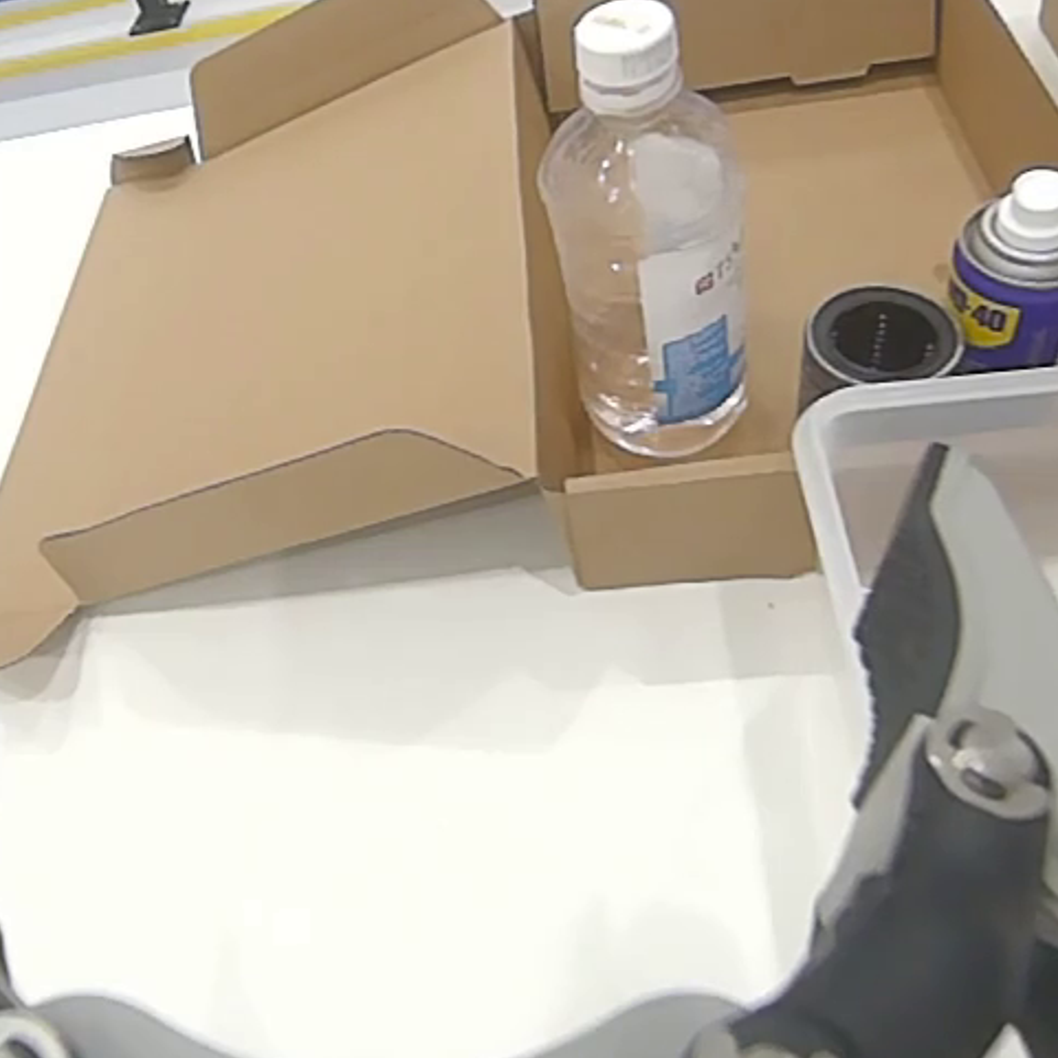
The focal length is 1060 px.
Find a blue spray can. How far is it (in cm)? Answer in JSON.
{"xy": [1021, 271], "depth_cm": 33.1}
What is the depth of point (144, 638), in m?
0.43
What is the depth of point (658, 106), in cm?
32.7
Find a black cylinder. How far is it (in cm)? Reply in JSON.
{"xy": [878, 344], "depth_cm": 36.5}
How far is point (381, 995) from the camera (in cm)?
32.5
